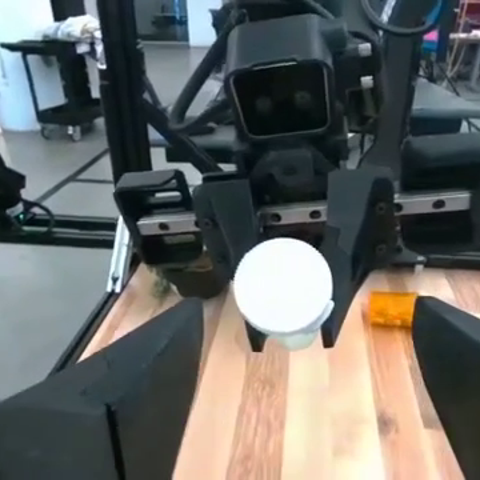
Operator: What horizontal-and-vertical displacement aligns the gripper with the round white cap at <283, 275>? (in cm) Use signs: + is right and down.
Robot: -0.7, -0.5
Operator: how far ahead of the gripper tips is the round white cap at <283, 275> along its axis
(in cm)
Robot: 1.3
